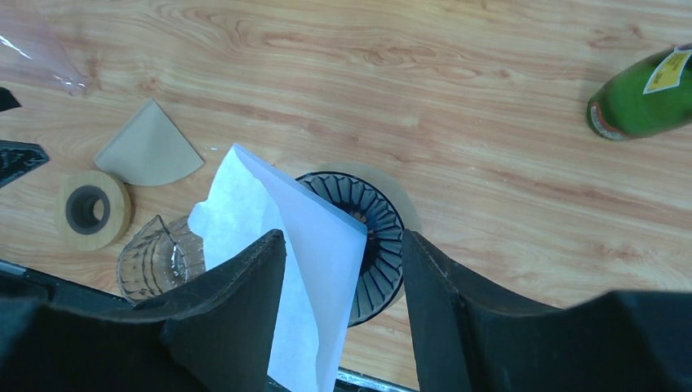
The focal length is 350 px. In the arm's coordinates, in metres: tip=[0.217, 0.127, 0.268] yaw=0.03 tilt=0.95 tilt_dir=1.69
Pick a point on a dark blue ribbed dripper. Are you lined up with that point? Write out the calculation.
Dark blue ribbed dripper: at (379, 246)
Spot straight below the gripper: (366, 224)
Error right in the picture ≈ 0.019 m
Error up in the picture ≈ -0.012 m
Picture right, in the arm's axes = (cos(yaw), sin(yaw)) = (cos(0.03), sin(0.03)) = (1.000, 0.030)
Picture up, in the arm's axes = (-sin(yaw), cos(yaw)) = (-0.030, 1.000)
Move = error right * picture right + error up * picture up = 0.019 * (1.000, 0.030) + (-0.012) * (-0.030, 1.000) = (0.019, -0.011) m
New position = tip + move = (0.217, 0.127) + (0.019, -0.011) = (0.236, 0.116) m
Distance to move = sqrt(0.019^2 + (-0.011)^2) = 0.022 m
Lined up (within 0.02 m)? 0.022 >= 0.02, so no
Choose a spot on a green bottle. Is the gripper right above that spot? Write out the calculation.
Green bottle: at (640, 101)
Spot straight below the gripper: (366, 224)
Error right in the picture ≈ 0.238 m
Error up in the picture ≈ 0.104 m
Picture right, in the arm's axes = (cos(yaw), sin(yaw)) = (cos(0.03), sin(0.03)) = (1.000, 0.030)
Picture up, in the arm's axes = (-sin(yaw), cos(yaw)) = (-0.030, 1.000)
Move = error right * picture right + error up * picture up = 0.238 * (1.000, 0.030) + 0.104 * (-0.030, 1.000) = (0.235, 0.111) m
New position = tip + move = (0.217, 0.127) + (0.235, 0.111) = (0.452, 0.238) m
Distance to move = sqrt(0.235^2 + 0.111^2) = 0.260 m
Lined up (within 0.02 m)? 0.260 >= 0.02, so no
